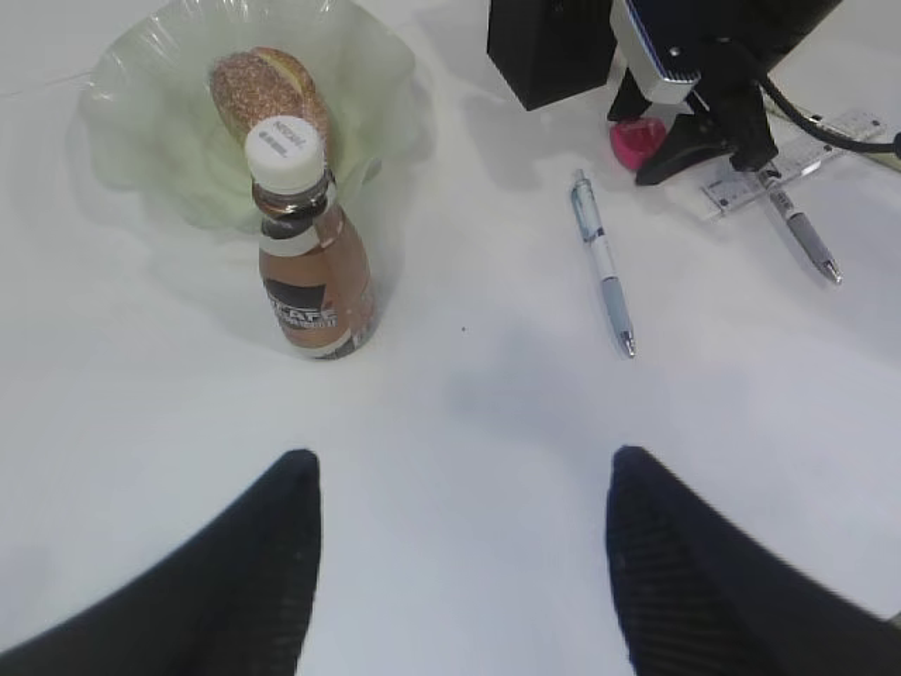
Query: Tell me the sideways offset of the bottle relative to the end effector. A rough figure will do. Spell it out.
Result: Seven centimetres to the left.
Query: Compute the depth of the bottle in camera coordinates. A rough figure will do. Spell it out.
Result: Thirty-four centimetres.
